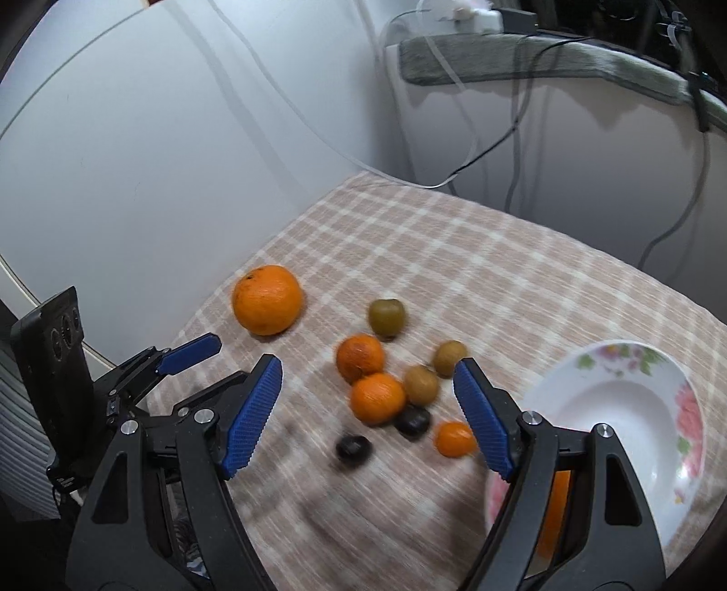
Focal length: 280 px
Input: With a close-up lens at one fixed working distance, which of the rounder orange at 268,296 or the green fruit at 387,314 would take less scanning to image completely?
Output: The green fruit.
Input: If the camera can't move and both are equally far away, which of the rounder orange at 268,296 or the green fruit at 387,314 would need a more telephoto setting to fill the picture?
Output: The green fruit.
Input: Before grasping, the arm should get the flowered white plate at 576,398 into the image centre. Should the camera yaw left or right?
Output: Right.
